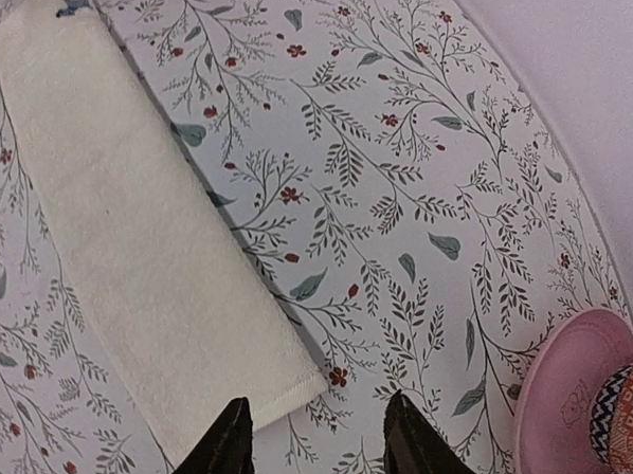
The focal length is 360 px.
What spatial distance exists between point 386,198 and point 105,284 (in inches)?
8.84

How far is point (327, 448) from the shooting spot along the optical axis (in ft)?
0.760

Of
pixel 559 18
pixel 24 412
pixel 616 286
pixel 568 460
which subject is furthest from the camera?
pixel 616 286

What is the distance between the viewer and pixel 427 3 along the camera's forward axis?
0.349 meters

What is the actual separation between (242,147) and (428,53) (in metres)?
0.217

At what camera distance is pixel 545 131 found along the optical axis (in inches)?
13.11

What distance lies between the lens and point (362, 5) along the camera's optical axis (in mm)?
329

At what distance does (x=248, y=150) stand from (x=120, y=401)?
0.213 metres

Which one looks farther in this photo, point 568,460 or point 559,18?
point 559,18

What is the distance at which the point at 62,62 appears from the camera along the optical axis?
0.254 meters

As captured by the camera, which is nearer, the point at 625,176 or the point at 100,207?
the point at 100,207

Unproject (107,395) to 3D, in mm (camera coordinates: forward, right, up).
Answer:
(214, -151, -115)

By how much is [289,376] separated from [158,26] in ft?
1.089

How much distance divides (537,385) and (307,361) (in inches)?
8.08

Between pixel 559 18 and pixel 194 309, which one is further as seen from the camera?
pixel 559 18

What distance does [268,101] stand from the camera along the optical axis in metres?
0.284

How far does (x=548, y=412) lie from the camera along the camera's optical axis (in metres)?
0.257

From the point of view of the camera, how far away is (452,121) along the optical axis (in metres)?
0.310

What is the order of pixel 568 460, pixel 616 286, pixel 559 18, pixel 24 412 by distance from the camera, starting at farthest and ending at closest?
pixel 616 286
pixel 559 18
pixel 568 460
pixel 24 412

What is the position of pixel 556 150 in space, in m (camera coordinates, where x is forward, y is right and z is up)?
(0.329, 0.264, 0.093)

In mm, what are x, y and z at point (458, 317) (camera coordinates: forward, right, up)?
(268, 113, -65)

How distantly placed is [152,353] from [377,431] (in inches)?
6.75

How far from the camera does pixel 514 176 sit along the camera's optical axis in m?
0.310
